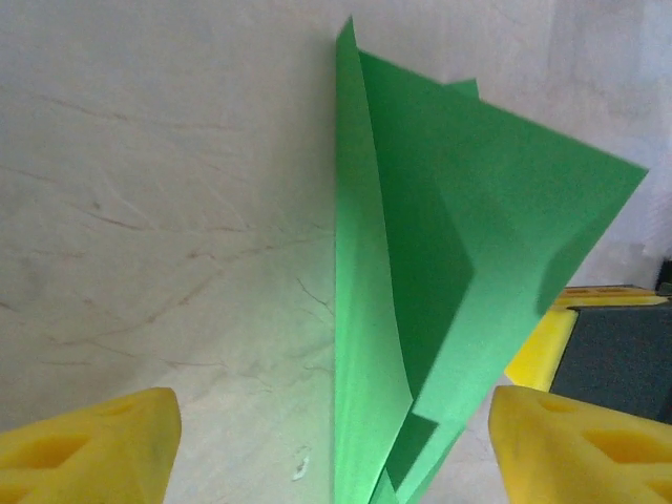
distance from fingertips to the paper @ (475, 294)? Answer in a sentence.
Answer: The Euclidean distance from the gripper fingertips to the paper @ (475, 294) is 52 millimetres.
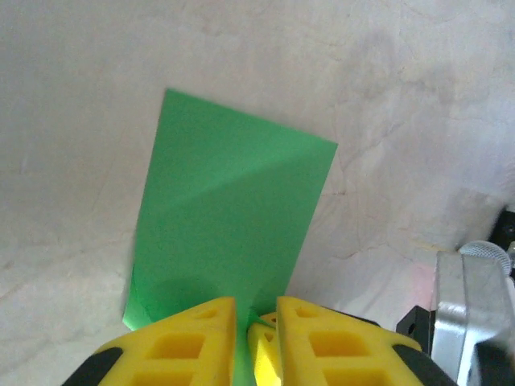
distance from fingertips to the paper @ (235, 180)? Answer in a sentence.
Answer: The Euclidean distance from the gripper fingertips to the paper @ (235, 180) is 72 millimetres.
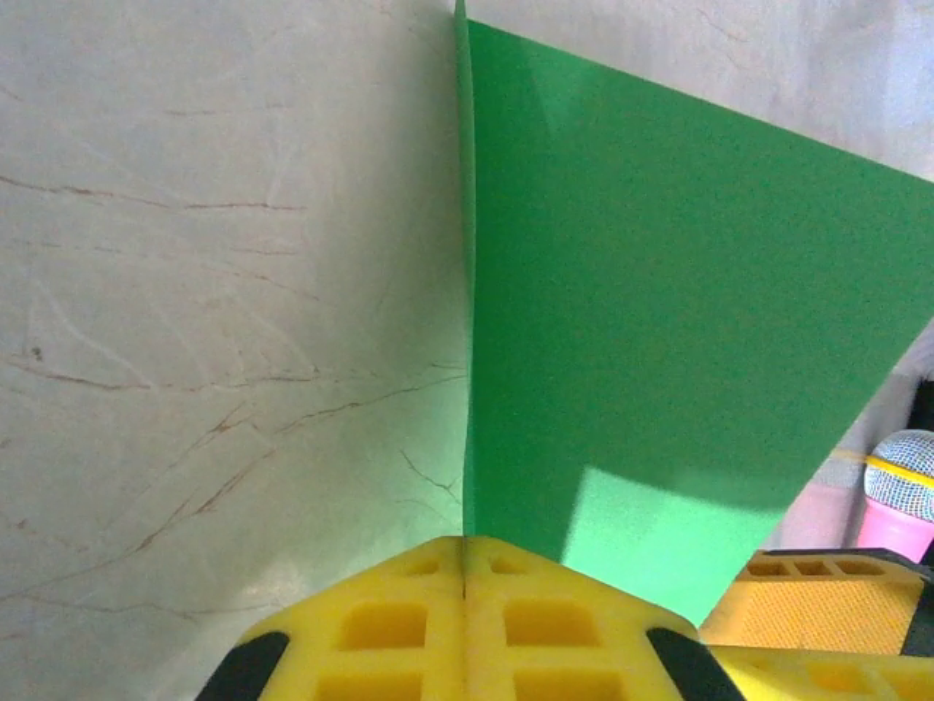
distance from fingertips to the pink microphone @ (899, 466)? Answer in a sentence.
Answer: The Euclidean distance from the gripper fingertips to the pink microphone @ (899, 466) is 353 millimetres.
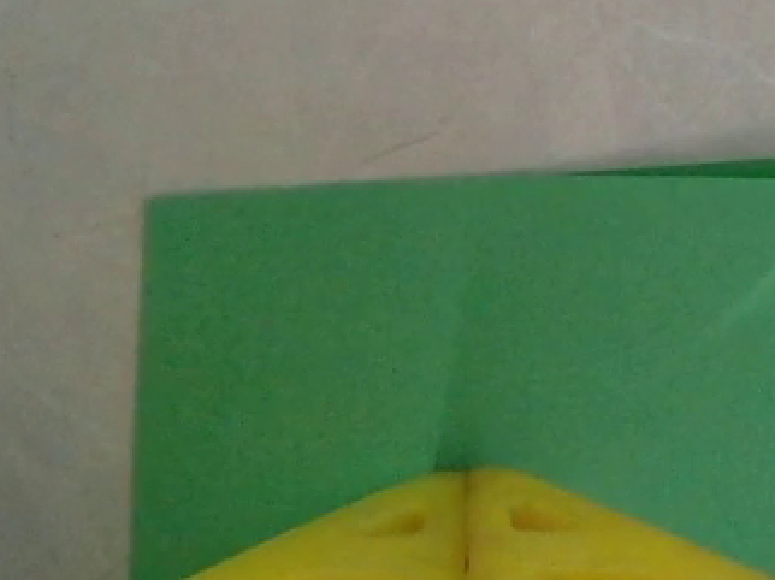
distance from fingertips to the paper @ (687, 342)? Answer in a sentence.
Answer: The Euclidean distance from the gripper fingertips to the paper @ (687, 342) is 31 millimetres.
